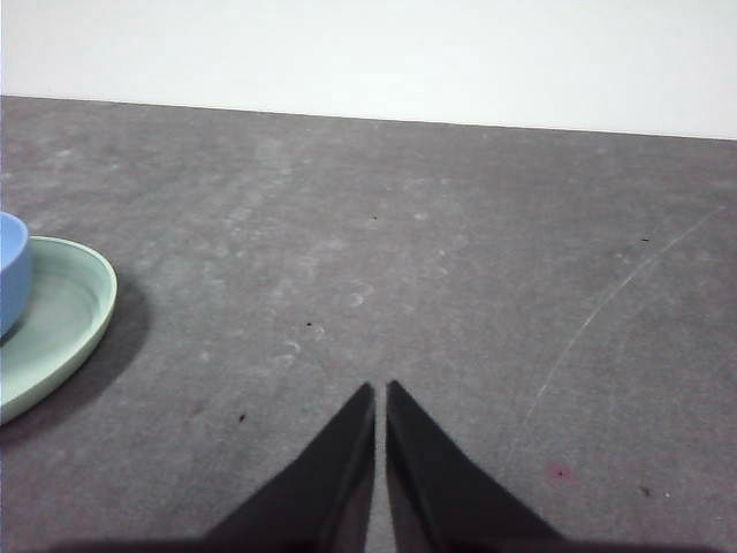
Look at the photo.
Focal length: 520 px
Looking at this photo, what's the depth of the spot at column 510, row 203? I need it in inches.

19.2 in

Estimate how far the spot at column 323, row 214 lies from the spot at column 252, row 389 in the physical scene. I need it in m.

0.213 m

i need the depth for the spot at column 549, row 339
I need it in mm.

324 mm

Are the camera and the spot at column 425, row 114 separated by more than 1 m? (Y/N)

N

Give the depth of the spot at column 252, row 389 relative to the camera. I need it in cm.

28.5 cm

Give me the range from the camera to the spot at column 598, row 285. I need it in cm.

37.5 cm

